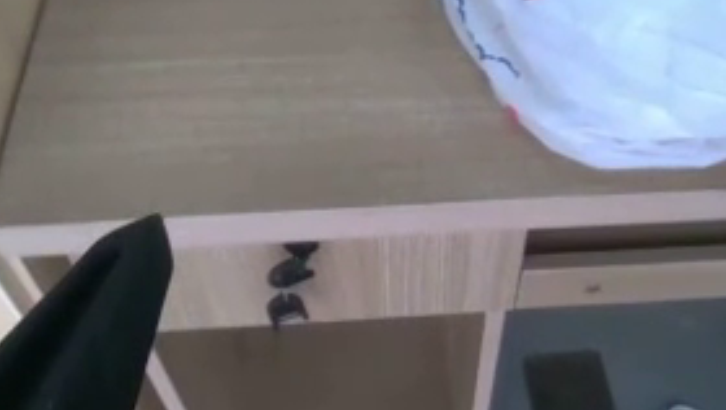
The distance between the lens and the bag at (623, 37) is 44.1 centimetres.
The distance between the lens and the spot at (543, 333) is 115.8 centimetres.
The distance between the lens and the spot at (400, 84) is 53.9 centimetres.
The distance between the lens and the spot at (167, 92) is 54.1 centimetres.
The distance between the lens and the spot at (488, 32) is 49.8 centimetres.
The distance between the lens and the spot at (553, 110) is 47.3 centimetres.
